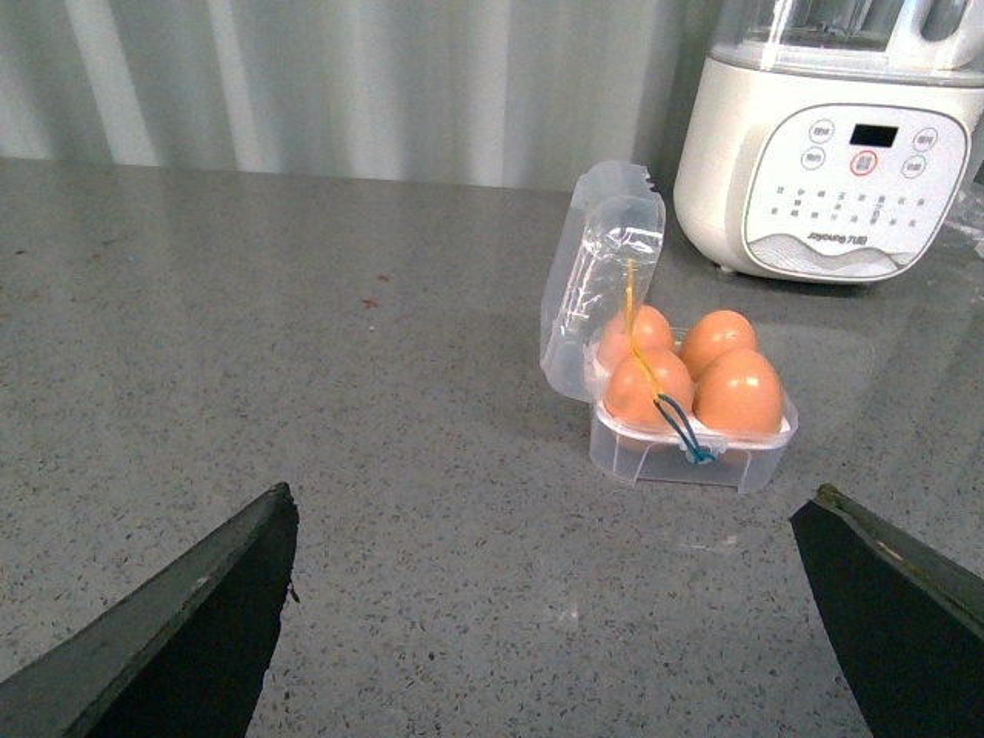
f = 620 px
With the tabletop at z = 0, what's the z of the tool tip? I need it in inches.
~5.2 inches
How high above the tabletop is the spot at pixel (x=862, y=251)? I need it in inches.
~1.9 inches
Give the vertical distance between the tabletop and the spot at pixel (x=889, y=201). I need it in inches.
~3.5 inches
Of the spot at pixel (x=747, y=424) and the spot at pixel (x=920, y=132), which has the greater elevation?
the spot at pixel (x=920, y=132)
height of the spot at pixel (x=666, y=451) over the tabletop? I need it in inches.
~0.9 inches
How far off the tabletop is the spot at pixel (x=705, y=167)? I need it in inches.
~3.5 inches
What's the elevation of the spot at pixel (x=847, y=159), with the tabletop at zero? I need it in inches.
~4.6 inches
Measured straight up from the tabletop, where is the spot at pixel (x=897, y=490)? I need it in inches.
~0.0 inches
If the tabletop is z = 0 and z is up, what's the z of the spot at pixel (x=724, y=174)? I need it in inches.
~3.6 inches
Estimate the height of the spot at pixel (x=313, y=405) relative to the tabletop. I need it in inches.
~0.0 inches
